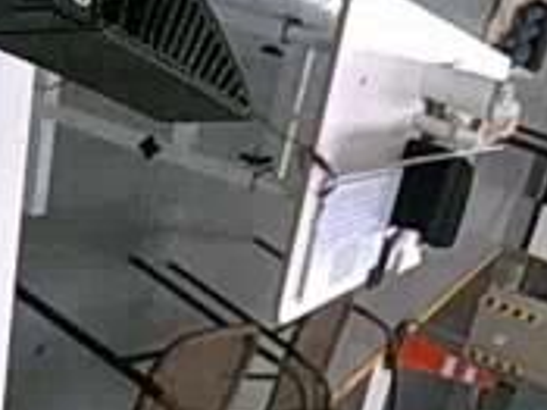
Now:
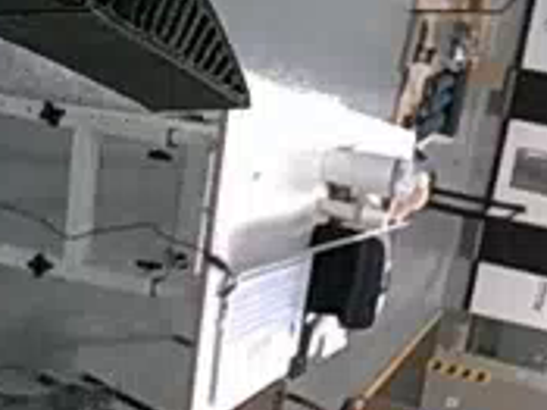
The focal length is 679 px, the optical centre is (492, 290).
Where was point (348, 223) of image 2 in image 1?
[440, 142]
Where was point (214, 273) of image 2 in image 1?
[315, 173]
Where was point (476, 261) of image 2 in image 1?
[540, 202]
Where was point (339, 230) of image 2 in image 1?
[430, 146]
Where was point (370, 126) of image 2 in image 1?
[470, 46]
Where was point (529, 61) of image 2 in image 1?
out of view
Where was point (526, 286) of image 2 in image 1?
out of view
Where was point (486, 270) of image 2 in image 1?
out of view
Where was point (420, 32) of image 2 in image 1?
out of view
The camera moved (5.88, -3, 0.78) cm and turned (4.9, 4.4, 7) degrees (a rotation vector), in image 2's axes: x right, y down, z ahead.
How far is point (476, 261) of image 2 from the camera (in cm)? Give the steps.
Same point in image 1: (540, 202)
Lens distortion: small
With the camera's turn undone = (540, 202) rotated by (-4.9, -4.4, -7) degrees = (480, 259)
Parallax in x = 480 - 476 = 4 px, too small to triangulate
Depth ≈ 905.5 cm
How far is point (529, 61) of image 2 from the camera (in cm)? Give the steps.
Same point in image 1: out of view, so can't triangulate
Depth ≈ 862.3 cm
